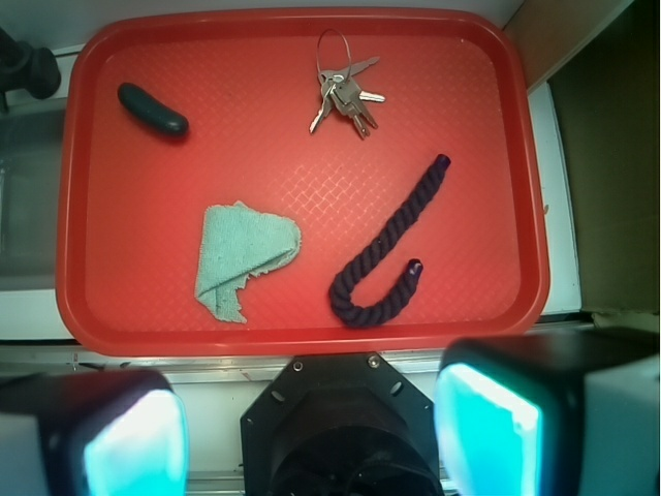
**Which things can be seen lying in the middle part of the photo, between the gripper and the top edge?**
A dark green pickle-shaped object, keys, a cloth and a rope.

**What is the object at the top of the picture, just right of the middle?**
It is a bunch of keys on a metal ring.

**What's the depth of the red tray located at (517, 155) in this frame? Use meters. A rough figure will do.**
Approx. 0.29 metres

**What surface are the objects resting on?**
A red tray with a textured surface.

